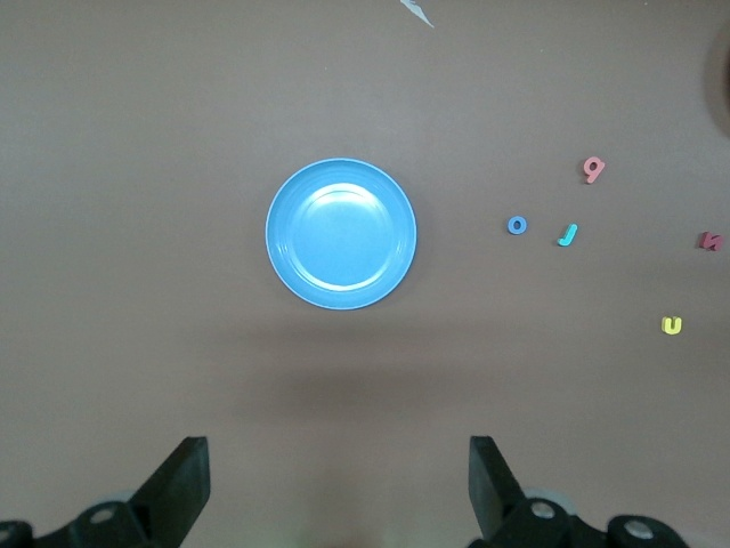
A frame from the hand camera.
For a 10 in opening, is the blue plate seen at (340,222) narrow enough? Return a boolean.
True
